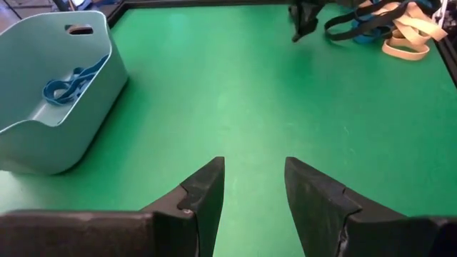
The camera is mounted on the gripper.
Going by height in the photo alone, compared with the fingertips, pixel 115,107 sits higher.
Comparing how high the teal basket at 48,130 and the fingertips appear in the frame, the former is higher.
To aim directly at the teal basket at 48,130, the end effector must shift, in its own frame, down.
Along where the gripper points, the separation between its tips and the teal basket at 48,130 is 17.3 centimetres.
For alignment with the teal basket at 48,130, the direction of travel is left.
